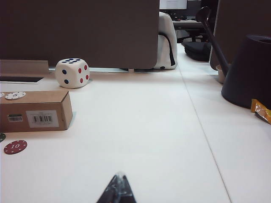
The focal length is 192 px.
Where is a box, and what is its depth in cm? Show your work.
Pixel: (34, 109)
Edges: (35, 91), (36, 131)
Size in the image = sqrt((36 - 35)^2 + (131 - 91)^2) = 40 px
Actual size ≈ 8.8 cm
Depth = focal length * actual size / size in the image = 192 * 8.8 / 40 = 42.2 cm
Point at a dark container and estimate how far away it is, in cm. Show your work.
Pixel: (250, 72)
Edges: (245, 37), (245, 108)
Size in the image = 108 - 37 = 71 px
Actual size ≈ 18.0 cm
Depth = focal length * actual size / size in the image = 192 * 18.0 / 71 = 48.7 cm
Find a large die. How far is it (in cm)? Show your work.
Pixel: (73, 73)
Edges: (72, 58), (72, 88)
Size in the image = 88 - 58 = 30 px
Actual size ≈ 10.1 cm
Depth = focal length * actual size / size in the image = 192 * 10.1 / 30 = 64.6 cm
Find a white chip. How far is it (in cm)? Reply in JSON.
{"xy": [16, 96], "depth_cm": 40.8}
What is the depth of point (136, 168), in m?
0.32
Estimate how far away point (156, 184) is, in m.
0.29
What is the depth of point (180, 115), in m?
0.47
